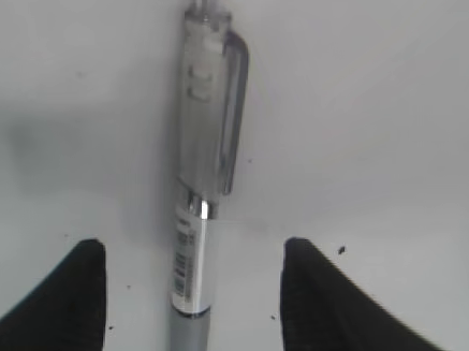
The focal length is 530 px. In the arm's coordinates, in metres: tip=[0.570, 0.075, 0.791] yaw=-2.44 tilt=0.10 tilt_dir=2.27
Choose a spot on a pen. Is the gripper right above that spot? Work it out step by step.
Pen: at (214, 70)
Where the gripper would land: (194, 231)
Offset right in the image ≈ 0.003 m
Offset up in the image ≈ 0.043 m
Image right, in the arm's axes = (cos(yaw), sin(yaw)) = (cos(-2.44), sin(-2.44)) = (-0.764, -0.645)
Image up, in the arm's axes = (-sin(yaw), cos(yaw)) = (0.645, -0.764)
Move = offset right × image right + offset up × image up = 0.003 × (-0.764, -0.645) + 0.043 × (0.645, -0.764) = (0.025, -0.035) m
New position = tip + move = (0.570, 0.075) + (0.025, -0.035) = (0.595, 0.040) m
Distance to move = √(0.025² + (-0.035)²) = 0.043 m
Lined up (within 0.02 m)? 0.043 ≥ 0.02, so no
